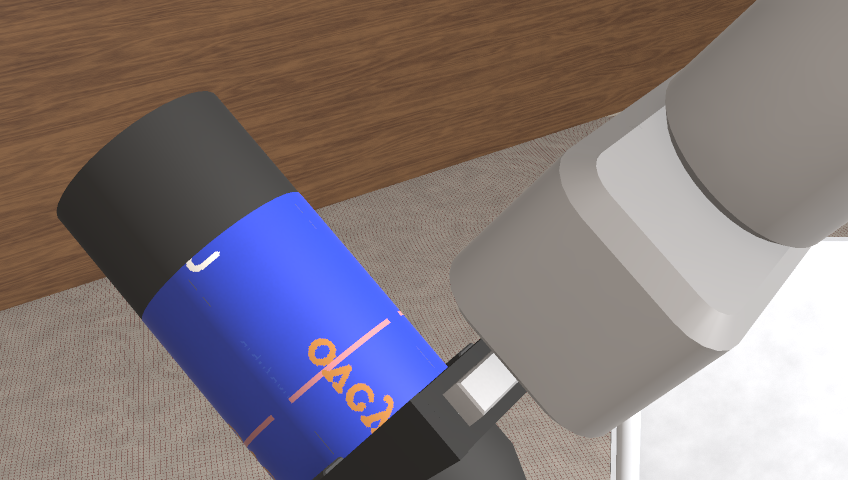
**Question:** I'd like the distance from the camera to the spot at pixel column 369, row 145. A rough figure will do.
**Answer:** about 3.77 m

**Question:** I'd like the distance from the camera to the spot at pixel column 423, row 381. A rough figure will do.
**Answer:** about 0.32 m

**Question:** I'd like the distance from the camera to the spot at pixel column 457, row 471. A rough figure will do.
**Answer:** about 0.31 m

**Question:** I'd like the distance from the camera to the spot at pixel column 715, row 247. A rough figure will do.
**Answer:** about 0.22 m

**Question:** I'd like the distance from the camera to the spot at pixel column 276, row 173. A rough figure will do.
**Answer:** about 0.34 m

